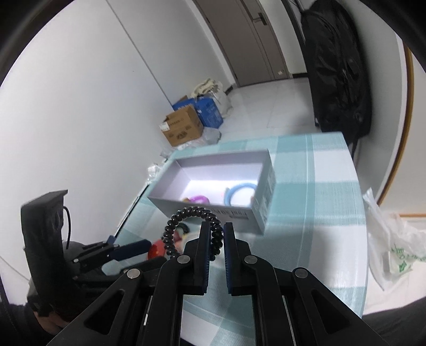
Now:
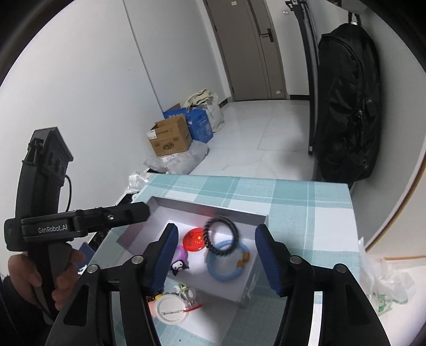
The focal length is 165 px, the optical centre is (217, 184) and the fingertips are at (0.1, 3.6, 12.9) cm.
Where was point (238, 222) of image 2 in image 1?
[247, 164]
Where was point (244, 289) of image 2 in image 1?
[253, 199]
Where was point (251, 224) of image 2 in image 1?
[257, 162]
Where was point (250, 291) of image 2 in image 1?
[263, 215]
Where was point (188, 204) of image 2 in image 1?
[206, 157]
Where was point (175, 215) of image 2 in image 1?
[195, 175]
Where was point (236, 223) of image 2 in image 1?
[246, 165]
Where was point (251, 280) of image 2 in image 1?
[261, 199]
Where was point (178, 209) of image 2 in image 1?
[198, 165]
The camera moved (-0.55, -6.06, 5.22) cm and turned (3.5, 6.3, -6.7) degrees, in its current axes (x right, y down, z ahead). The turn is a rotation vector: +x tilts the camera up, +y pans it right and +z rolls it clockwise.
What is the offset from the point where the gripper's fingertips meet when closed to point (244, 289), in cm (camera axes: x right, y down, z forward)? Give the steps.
Match in image 1: (253, 199)
Lens distortion: too large to triangulate
Depth by eye ~ 11.9 cm
Right of the camera ~ 2.3 cm
Down from the camera ~ 9.0 cm
Offset = (right, down, depth) - fingertips = (2.3, 9.0, 11.9) - (0.1, 3.6, 12.9) = (2.2, 5.4, -1.0) cm
Would closing now pinch that exact spot? no
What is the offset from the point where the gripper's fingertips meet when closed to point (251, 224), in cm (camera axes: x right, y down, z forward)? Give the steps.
Match in image 1: (257, 162)
Lens distortion: small
With the camera's turn undone = (257, 162) rotated by (-3.5, -6.3, 6.7) degrees = (240, 176)
Shift in y = 176 - 224 = -48 px
Pixels from centre = 176 - 184 = -8 px
Depth = (focal length * move down - pixels from centre * move ahead) / shift = (165 * (-6.06) - (-8) * 5.22) / (-48) = (-999.9 - (-41.76)) / (-48) = -958.14 / (-48) = 20.0 cm
Right of the camera ~ 4.2 cm
Down from the camera ~ 5.0 cm
Offset = (right, down, depth) - fingertips = (4.2, 5.0, 20.0) - (0.1, 3.6, 12.9) = (4.1, 1.4, 7.1) cm
Would closing now pinch that exact spot? no
